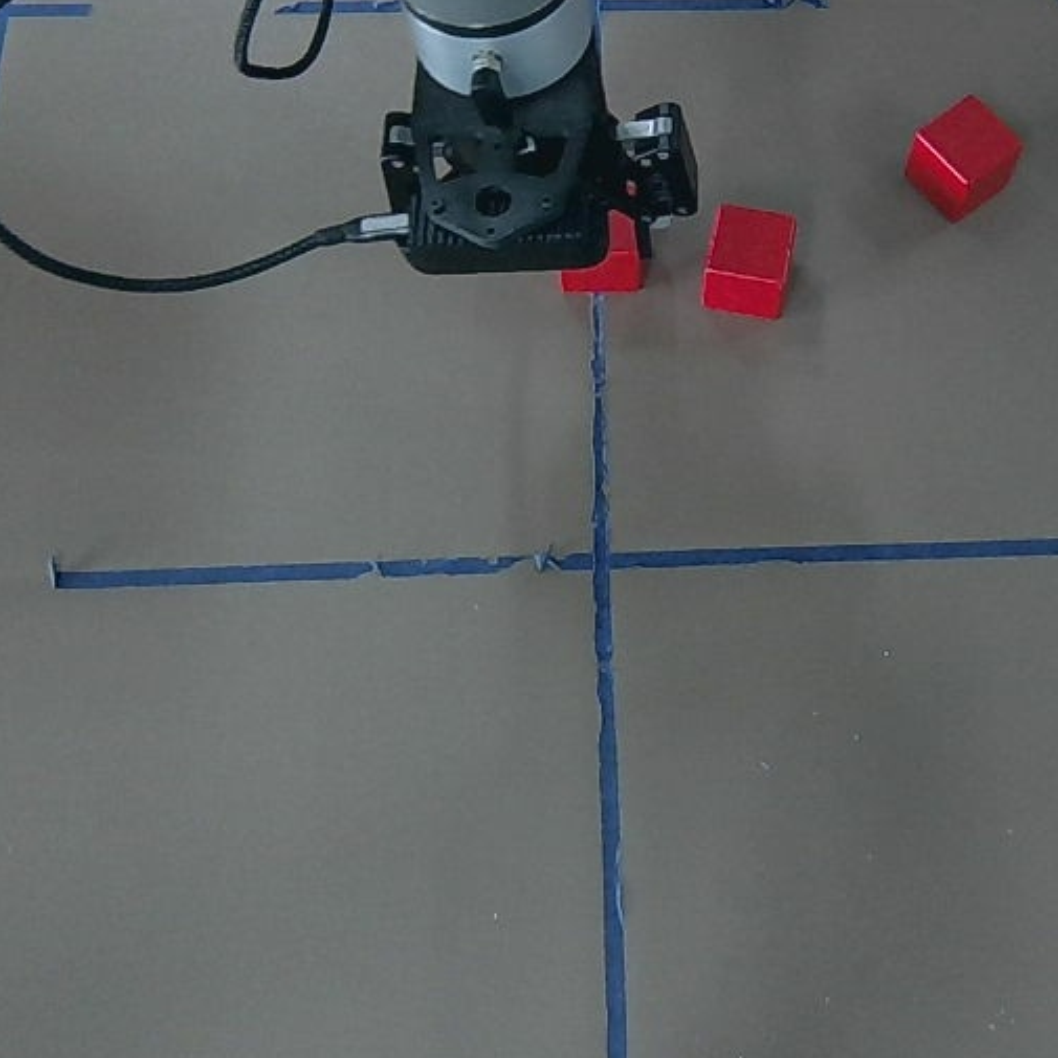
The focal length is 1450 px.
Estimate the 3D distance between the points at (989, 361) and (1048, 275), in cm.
7.4
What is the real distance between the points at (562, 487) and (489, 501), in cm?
4.4
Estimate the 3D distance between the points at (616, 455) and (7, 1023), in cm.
43.0
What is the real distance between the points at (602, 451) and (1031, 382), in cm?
26.7
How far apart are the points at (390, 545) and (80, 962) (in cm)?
26.3
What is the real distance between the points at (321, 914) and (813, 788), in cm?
26.7
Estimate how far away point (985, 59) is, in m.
0.992
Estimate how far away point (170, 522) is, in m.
0.834
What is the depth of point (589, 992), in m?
0.741
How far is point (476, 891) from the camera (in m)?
0.758
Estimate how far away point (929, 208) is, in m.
0.936
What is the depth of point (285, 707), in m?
0.792
